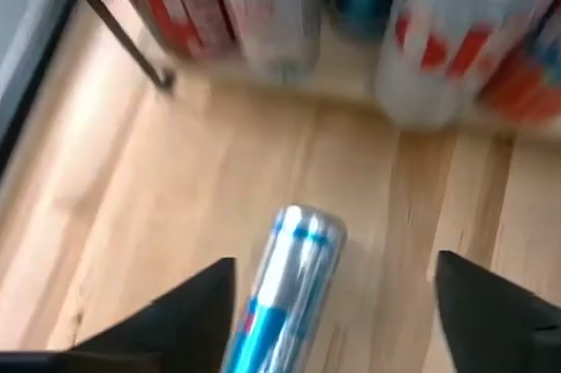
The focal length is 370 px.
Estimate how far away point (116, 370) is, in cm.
4.7
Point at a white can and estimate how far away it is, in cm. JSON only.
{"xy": [278, 23], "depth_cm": 20.7}
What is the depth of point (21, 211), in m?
0.313
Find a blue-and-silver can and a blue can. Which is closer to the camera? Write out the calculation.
Blue-and-silver can: pixel (262, 368), depth ~ 22.7 cm
Blue can: pixel (364, 21), depth ~ 25.1 cm
Depths: 22.7 < 25.1
Closer: blue-and-silver can
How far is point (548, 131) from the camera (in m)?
0.260
